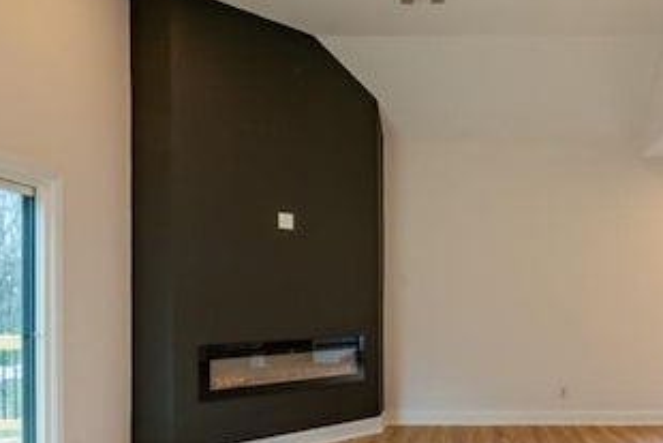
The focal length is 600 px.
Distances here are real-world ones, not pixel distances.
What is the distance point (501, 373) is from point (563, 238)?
144 centimetres

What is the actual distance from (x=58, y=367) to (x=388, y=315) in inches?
120

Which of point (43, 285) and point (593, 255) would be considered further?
point (593, 255)

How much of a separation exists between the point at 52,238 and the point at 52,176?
34cm

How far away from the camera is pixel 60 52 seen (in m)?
3.68

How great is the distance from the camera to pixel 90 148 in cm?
390

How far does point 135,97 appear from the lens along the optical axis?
4.33 m

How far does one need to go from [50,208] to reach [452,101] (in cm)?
343

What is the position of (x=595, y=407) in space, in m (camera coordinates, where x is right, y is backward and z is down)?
(2.53, -5.28, 1.77)

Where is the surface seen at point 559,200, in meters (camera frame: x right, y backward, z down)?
(2.23, -5.63, -0.20)

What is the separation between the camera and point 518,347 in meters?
5.50

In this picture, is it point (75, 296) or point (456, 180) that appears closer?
point (75, 296)

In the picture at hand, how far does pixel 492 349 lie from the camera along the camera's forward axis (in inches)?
218

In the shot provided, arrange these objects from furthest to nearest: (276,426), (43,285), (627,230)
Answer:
(627,230) → (276,426) → (43,285)

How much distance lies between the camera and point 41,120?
3.50 meters

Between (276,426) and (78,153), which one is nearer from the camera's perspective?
(78,153)

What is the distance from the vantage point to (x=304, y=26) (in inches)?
191

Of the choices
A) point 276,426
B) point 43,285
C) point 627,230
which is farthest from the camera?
point 627,230

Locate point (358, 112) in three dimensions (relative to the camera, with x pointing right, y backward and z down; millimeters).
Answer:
(268, -5330, -923)

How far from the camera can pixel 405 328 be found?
5.71 meters

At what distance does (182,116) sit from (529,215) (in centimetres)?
327

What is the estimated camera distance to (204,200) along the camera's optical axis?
432 centimetres

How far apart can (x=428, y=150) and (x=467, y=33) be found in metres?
1.38
